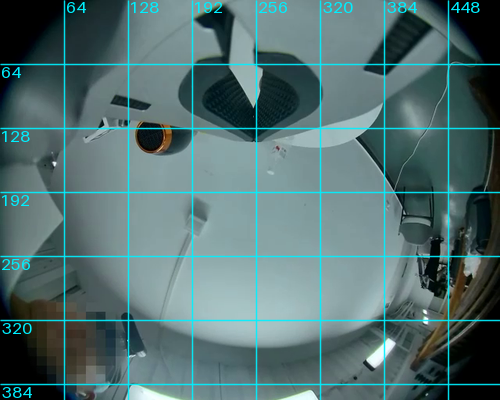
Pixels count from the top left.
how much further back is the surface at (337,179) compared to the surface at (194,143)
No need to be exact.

Close to 149 mm.

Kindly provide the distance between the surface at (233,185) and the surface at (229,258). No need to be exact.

Estimated: 395 mm.

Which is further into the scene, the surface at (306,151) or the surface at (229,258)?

The surface at (306,151) is farther.

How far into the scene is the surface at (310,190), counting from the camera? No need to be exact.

Roughly 692 mm from the viewpoint.

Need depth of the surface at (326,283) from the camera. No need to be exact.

The depth is 688 mm.

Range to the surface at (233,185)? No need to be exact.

Roughly 615 mm from the viewpoint.

